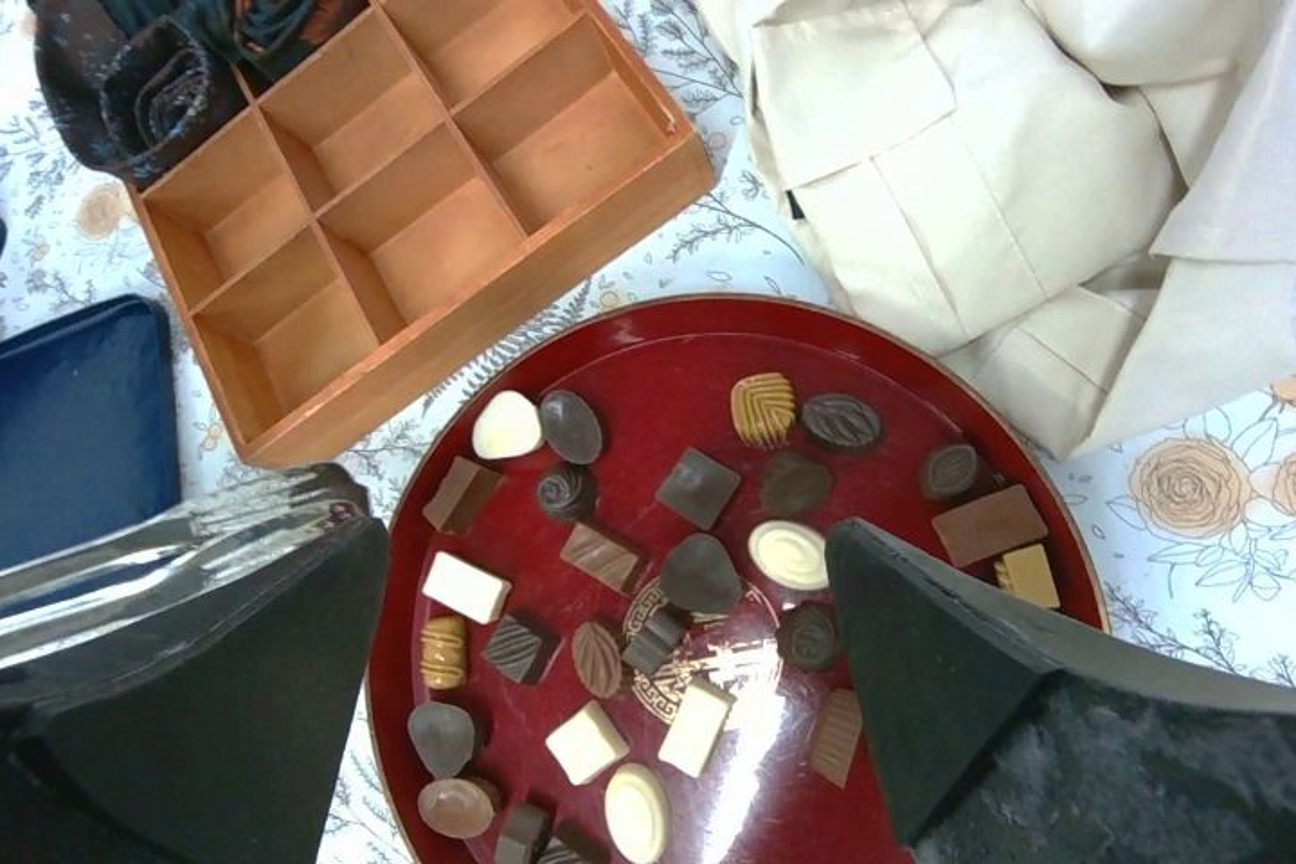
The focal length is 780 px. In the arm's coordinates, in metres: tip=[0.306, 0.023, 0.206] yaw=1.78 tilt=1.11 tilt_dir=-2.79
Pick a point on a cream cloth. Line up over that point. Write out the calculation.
Cream cloth: pixel (1071, 166)
Going straight down, the gripper lands at: (738, 574)
Gap right in the picture ≈ 0.135 m
Gap up in the picture ≈ 0.147 m
Picture right, in the arm's axes = (cos(yaw), sin(yaw)) = (cos(1.78), sin(1.78)) = (-0.208, 0.978)
Picture up, in the arm's axes = (-sin(yaw), cos(yaw)) = (-0.978, -0.208)
Move = gap right × picture right + gap up × picture up = 0.135 × (-0.208, 0.978) + 0.147 × (-0.978, -0.208) = (-0.172, 0.101) m
Goal = tip + move = (0.306, 0.023) + (-0.172, 0.101) = (0.134, 0.124) m
Length of the move = √((-0.172)² + 0.101²) = 0.199 m
Lined up already (within 0.02 m)? 0.199 ≥ 0.02, so no
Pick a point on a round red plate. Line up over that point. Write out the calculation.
Round red plate: pixel (652, 360)
Going straight down, the gripper lands at: (738, 574)
Gap right in the picture ≈ -0.036 m
Gap up in the picture ≈ 0.099 m
Picture right, in the arm's axes = (cos(yaw), sin(yaw)) = (cos(1.78), sin(1.78)) = (-0.208, 0.978)
Picture up, in the arm's axes = (-sin(yaw), cos(yaw)) = (-0.978, -0.208)
Move = gap right × picture right + gap up × picture up = -0.036 × (-0.208, 0.978) + 0.099 × (-0.978, -0.208) = (-0.089, -0.056) m
Goal = tip + move = (0.306, 0.023) + (-0.089, -0.056) = (0.217, -0.033) m
Length of the move = √((-0.089)² + (-0.056)²) = 0.105 m
Lined up already (within 0.02 m)? 0.105 ≥ 0.02, so no
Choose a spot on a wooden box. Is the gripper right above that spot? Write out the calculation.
Wooden box: pixel (467, 153)
Going straight down, the gripper lands at: (738, 574)
Gap right in the picture ≈ -0.114 m
Gap up in the picture ≈ 0.196 m
Picture right, in the arm's axes = (cos(yaw), sin(yaw)) = (cos(1.78), sin(1.78)) = (-0.208, 0.978)
Picture up, in the arm's axes = (-sin(yaw), cos(yaw)) = (-0.978, -0.208)
Move = gap right × picture right + gap up × picture up = -0.114 × (-0.208, 0.978) + 0.196 × (-0.978, -0.208) = (-0.168, -0.152) m
Goal = tip + move = (0.306, 0.023) + (-0.168, -0.152) = (0.138, -0.129) m
Length of the move = √((-0.168)² + (-0.152)²) = 0.227 m
Lined up (within 0.02 m)? 0.227 ≥ 0.02, so no
